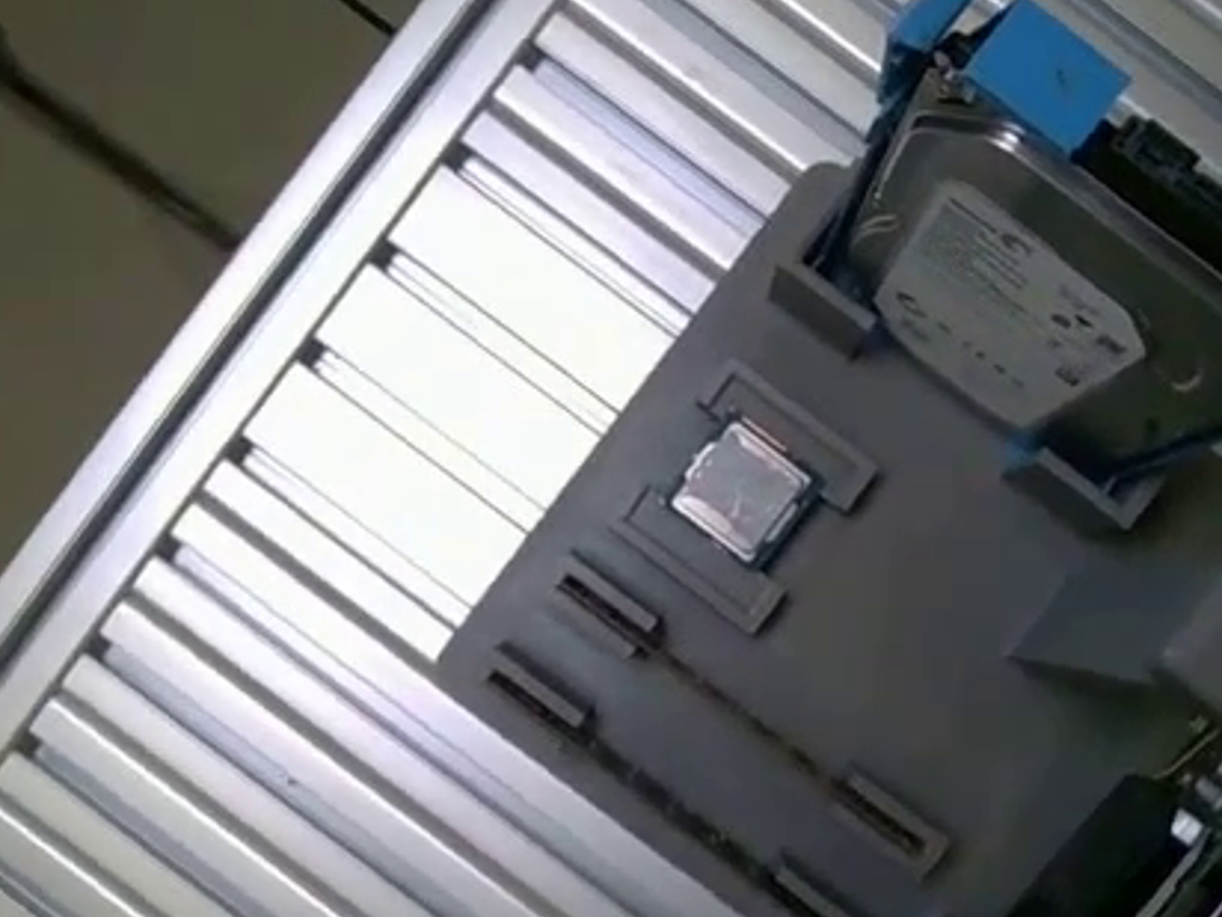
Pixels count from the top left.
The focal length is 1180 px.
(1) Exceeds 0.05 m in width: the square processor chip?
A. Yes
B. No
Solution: B. No
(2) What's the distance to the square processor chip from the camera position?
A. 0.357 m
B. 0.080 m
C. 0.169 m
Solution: A. 0.357 m
